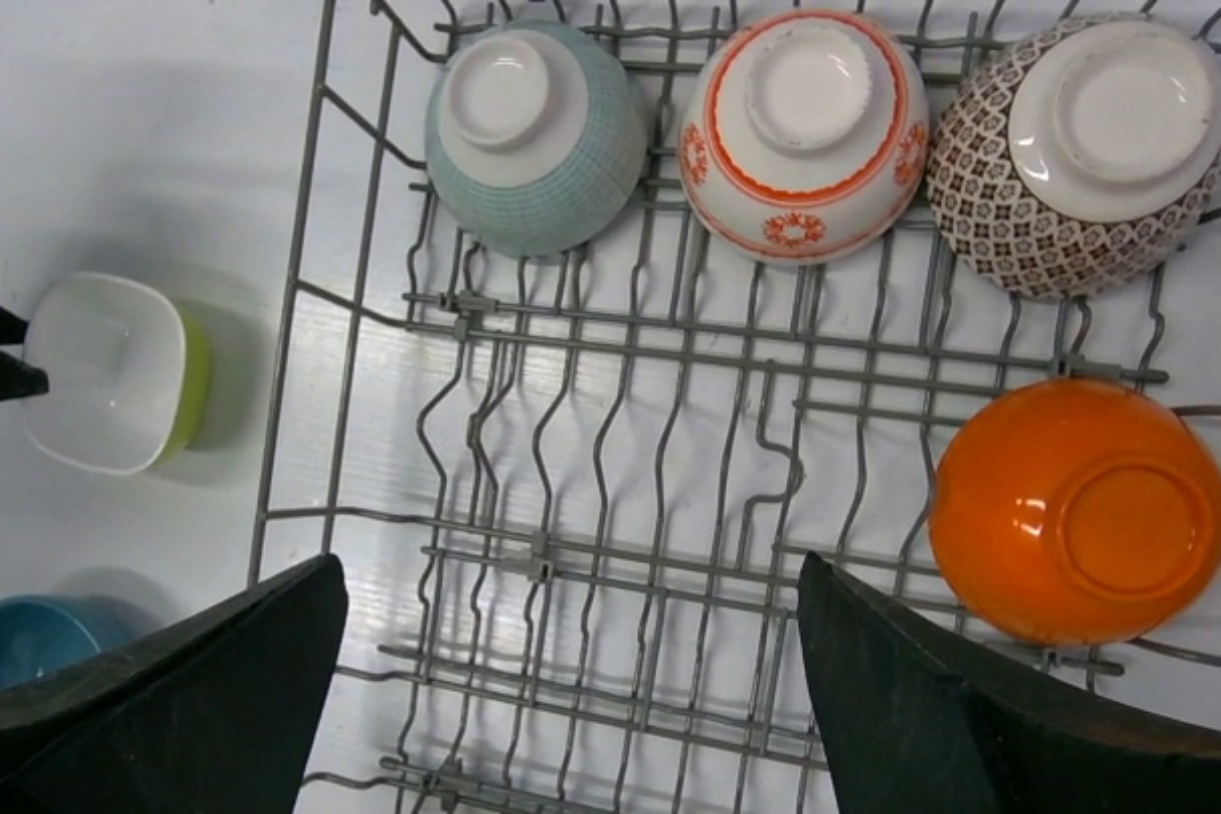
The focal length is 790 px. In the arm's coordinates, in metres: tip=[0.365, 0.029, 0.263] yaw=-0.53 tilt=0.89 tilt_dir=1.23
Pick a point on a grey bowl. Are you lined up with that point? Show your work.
Grey bowl: pixel (1073, 153)
Going straight down, the gripper lands at: (703, 515)
Error right in the picture ≈ 0.145 m
Error up in the picture ≈ 0.140 m
Picture right, in the arm's axes = (cos(yaw), sin(yaw)) = (cos(-0.53), sin(-0.53)) = (0.863, -0.506)
Picture up, in the arm's axes = (-sin(yaw), cos(yaw)) = (0.506, 0.863)
Move = error right * picture right + error up * picture up = 0.145 * (0.863, -0.506) + 0.140 * (0.506, 0.863) = (0.196, 0.047) m
Target = tip + move = (0.365, 0.029) + (0.196, 0.047) = (0.561, 0.076) m
Length of the move = sqrt(0.196^2 + 0.047^2) = 0.202 m
Lined up (within 0.02 m)? 0.202 >= 0.02, so no
